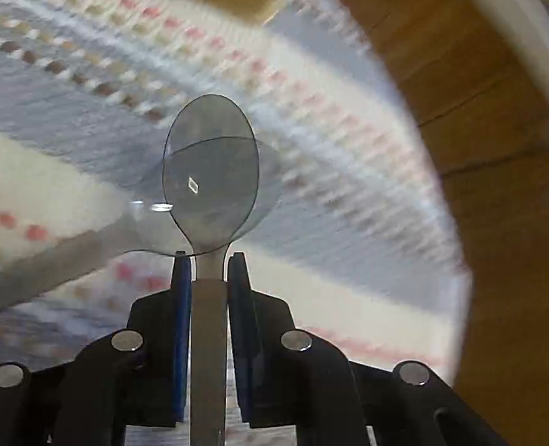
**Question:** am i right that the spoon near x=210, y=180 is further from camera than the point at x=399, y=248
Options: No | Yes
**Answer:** No

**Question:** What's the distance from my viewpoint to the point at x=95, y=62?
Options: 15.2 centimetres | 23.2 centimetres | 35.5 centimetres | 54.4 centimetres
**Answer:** 15.2 centimetres

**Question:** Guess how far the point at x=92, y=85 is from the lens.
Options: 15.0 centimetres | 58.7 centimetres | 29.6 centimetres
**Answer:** 15.0 centimetres

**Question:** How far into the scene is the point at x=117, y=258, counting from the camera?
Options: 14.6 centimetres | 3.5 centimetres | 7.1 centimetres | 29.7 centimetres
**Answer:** 14.6 centimetres

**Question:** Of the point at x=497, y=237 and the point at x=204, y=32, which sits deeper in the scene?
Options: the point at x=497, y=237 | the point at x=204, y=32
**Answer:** the point at x=497, y=237

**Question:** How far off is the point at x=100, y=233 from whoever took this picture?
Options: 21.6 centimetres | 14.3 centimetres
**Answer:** 14.3 centimetres

